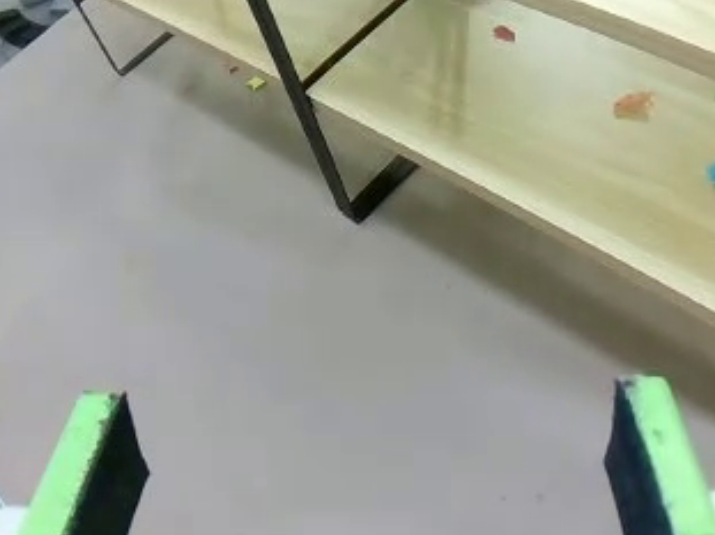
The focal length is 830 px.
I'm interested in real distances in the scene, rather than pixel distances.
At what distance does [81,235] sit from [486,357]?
43.6cm

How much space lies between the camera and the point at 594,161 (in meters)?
0.507

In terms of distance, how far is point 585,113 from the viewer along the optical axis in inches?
20.91

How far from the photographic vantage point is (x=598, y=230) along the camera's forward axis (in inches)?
18.81

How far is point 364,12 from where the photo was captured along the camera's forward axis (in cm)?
65.0

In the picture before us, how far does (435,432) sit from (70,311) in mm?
375

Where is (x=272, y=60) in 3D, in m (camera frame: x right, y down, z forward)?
(-0.062, -0.150, 0.589)

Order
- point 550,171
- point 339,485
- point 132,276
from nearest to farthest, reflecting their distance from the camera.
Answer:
point 550,171, point 339,485, point 132,276

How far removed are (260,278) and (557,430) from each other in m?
0.293

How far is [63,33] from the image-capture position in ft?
3.447

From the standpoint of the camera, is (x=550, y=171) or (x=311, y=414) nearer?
(x=550, y=171)

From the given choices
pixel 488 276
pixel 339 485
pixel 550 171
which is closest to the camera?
pixel 550 171

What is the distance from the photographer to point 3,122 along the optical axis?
3.171 ft

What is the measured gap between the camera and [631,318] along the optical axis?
61.4 cm

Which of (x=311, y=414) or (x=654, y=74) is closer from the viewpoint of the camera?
(x=654, y=74)

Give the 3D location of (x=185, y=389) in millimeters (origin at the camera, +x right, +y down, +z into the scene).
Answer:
(-144, 103, 682)

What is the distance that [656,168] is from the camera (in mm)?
492

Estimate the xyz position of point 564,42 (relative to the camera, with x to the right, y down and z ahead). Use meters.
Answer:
(0.151, -0.161, 0.574)

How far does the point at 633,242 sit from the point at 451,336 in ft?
0.691

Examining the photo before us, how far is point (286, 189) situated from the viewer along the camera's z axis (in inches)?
30.71

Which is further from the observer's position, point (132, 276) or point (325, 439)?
point (132, 276)

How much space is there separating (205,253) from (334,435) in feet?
0.755

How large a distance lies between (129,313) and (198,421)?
141 millimetres
